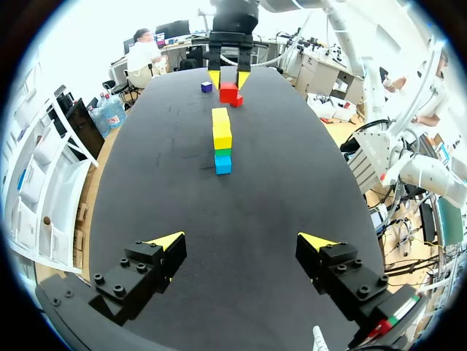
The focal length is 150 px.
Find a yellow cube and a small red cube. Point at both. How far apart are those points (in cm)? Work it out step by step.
Yellow cube: at (221, 131), depth ≈ 25.8 cm
Small red cube: at (241, 100), depth ≈ 44.4 cm
Gap across the image ≈ 17.1 cm
Depth gap = 44.4 - 25.8 = 18.6 cm
Straight-line distance = √(gap across the image² + depth gap²) = √(17.1² + 18.6²) = 25.3 cm
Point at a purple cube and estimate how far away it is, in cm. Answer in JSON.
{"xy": [206, 87], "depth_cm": 47.8}
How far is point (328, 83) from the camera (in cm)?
154.5
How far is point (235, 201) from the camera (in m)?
0.290
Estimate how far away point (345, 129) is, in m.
1.728
